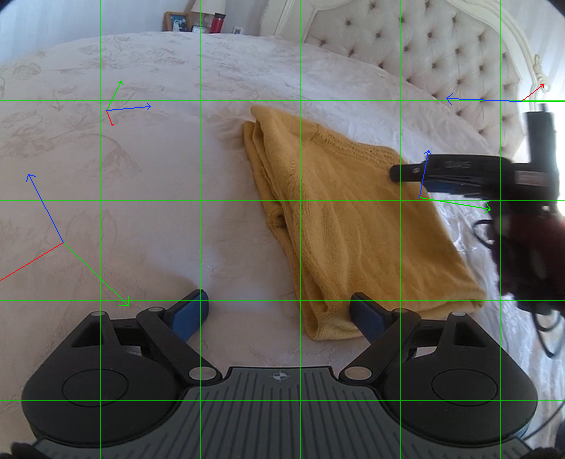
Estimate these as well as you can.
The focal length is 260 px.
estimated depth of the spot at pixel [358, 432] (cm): 4.2
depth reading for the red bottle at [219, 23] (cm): 96.9
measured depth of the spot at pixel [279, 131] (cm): 22.1
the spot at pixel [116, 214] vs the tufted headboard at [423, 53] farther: tufted headboard at [423, 53]
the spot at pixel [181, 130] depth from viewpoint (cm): 22.6
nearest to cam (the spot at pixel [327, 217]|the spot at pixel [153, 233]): spot at pixel [153, 233]
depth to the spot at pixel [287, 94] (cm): 40.0
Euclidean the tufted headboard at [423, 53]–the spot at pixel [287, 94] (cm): 105.1
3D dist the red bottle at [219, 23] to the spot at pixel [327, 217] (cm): 135.4
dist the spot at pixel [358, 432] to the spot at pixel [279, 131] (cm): 22.5
